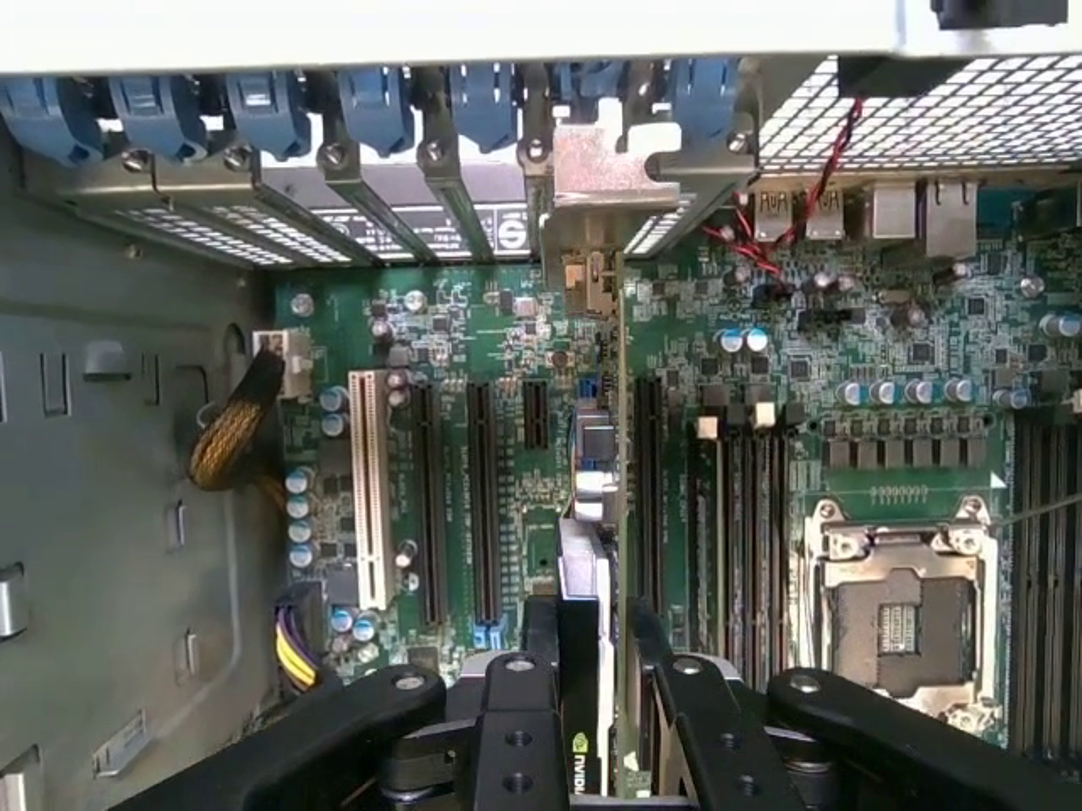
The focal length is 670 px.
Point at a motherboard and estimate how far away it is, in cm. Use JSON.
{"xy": [824, 409], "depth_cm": 24.7}
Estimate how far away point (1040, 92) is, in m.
0.150
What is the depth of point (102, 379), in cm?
15.9
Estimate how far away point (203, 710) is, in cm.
20.1
